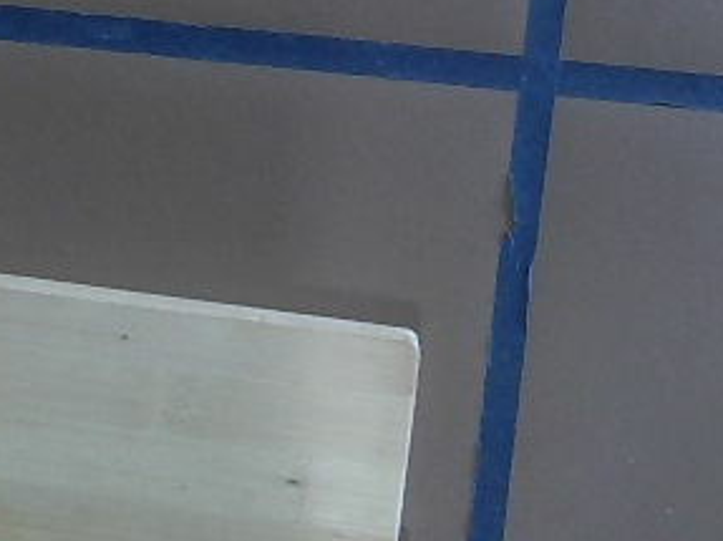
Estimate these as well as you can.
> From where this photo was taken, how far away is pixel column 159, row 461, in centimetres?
~32.6 cm
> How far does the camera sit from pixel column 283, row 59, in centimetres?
~32.3 cm
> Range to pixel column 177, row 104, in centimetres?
~32.6 cm
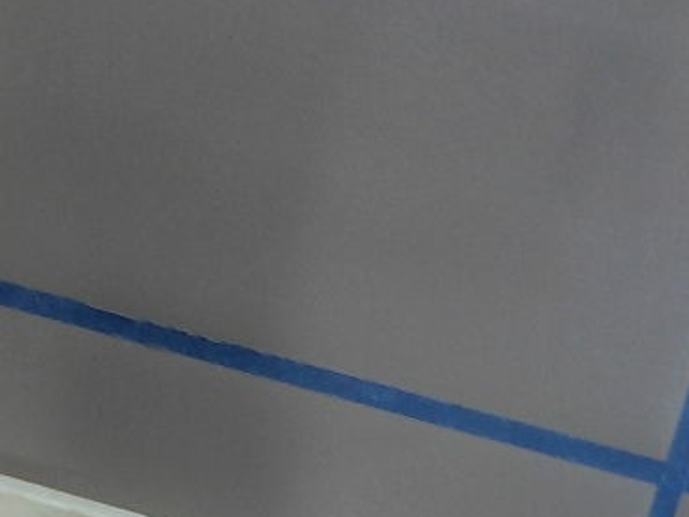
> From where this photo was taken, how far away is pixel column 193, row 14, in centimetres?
~34.0 cm
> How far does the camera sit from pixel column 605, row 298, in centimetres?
~34.0 cm
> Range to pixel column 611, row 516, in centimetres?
~34.0 cm
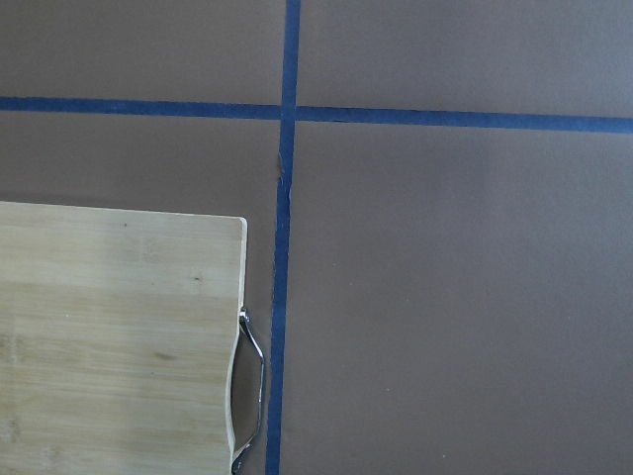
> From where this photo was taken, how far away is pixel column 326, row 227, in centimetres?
~32.0 cm
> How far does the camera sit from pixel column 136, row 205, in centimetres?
~32.4 cm
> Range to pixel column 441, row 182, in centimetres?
~31.6 cm
